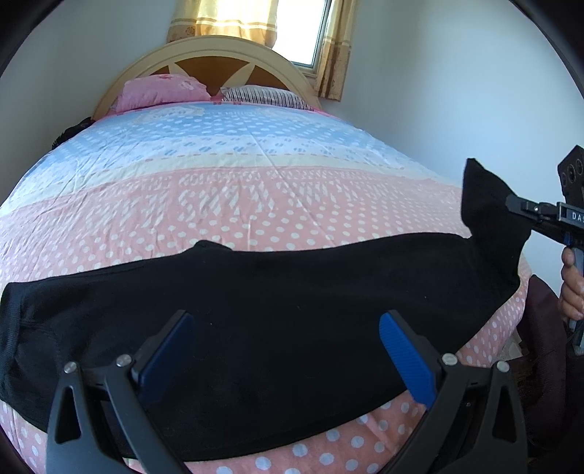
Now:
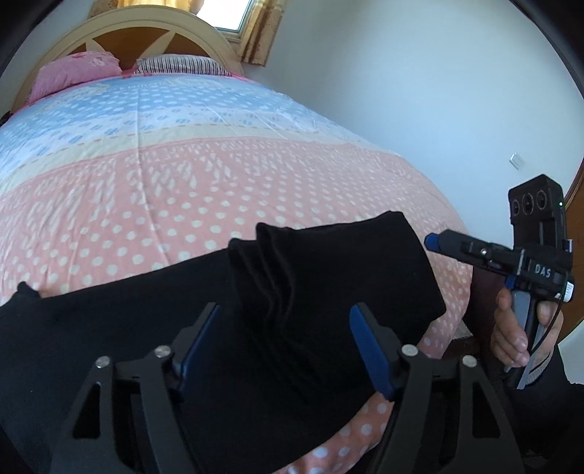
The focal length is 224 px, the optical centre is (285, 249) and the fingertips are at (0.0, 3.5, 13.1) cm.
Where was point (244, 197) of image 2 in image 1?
[373, 213]
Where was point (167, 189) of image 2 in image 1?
[316, 200]
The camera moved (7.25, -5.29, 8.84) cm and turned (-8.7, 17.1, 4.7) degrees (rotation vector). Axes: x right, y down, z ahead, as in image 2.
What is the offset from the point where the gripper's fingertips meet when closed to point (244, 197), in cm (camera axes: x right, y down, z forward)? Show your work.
Match in image 1: (373, 213)
Lens distortion: too large to triangulate
Estimated depth ≈ 23.6 cm
Right of the camera ≈ -4.5 cm
Down from the camera ≈ -5.6 cm
Offset = (right, down, depth) − fingertips = (-4.5, -5.6, 23.6) − (0.0, 3.5, 13.1) = (-4.5, -9.1, 10.5) cm
If I closed now, would that point be between the fingertips? no
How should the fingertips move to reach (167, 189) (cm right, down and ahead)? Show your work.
Match in image 1: (316, 200)
Lens distortion: too large to triangulate
Estimated depth ≈ 21.7 cm
Right of the camera ≈ -13.0 cm
Down from the camera ≈ -6.6 cm
Offset = (right, down, depth) − fingertips = (-13.0, -6.6, 21.7) − (0.0, 3.5, 13.1) = (-13.0, -10.1, 8.6) cm
If I closed now, would that point be between the fingertips? no
